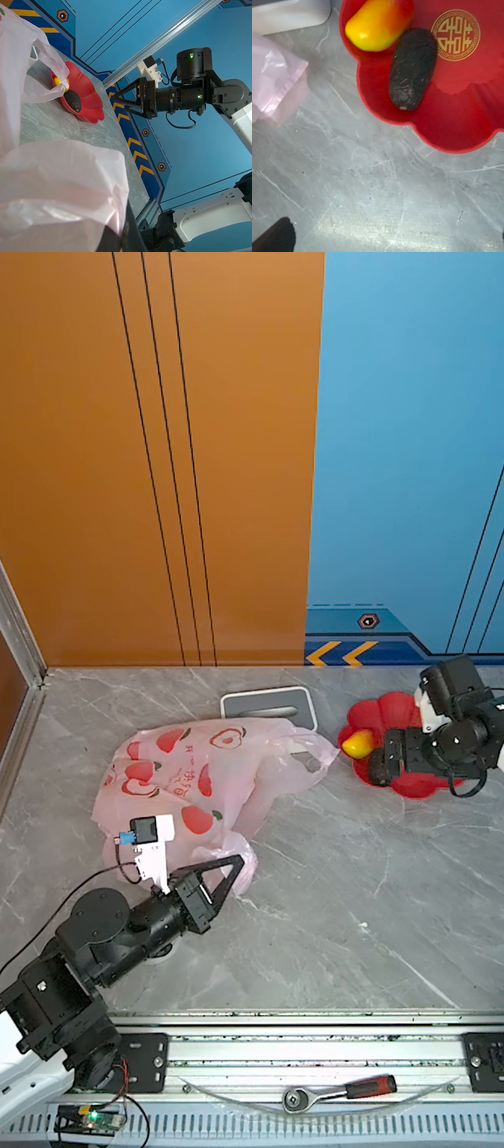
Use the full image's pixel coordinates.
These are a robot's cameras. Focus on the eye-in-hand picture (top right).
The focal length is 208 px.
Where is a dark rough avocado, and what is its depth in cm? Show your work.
Position in the image: (412, 67)
Edge pixels: (404, 110), (421, 28)
Apparent size = √((421 - 404)² + (110 - 28)²) = 84 px
Physical size ≈ 8.4 cm
Depth = focal length × physical size / apparent size = 208 × 8.4 / 84 = 20.8 cm
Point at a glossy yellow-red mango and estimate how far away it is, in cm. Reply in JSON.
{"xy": [380, 20], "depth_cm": 21.1}
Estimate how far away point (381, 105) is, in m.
0.230
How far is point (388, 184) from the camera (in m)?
0.275
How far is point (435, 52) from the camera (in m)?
0.221
